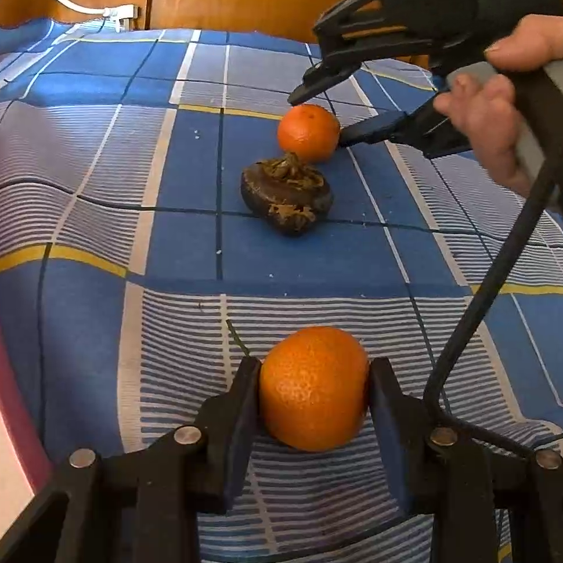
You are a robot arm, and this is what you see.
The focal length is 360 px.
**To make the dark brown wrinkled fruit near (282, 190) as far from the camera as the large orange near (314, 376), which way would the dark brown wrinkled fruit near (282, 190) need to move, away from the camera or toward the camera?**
Toward the camera

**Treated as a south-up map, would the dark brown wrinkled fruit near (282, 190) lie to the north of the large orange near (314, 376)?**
No

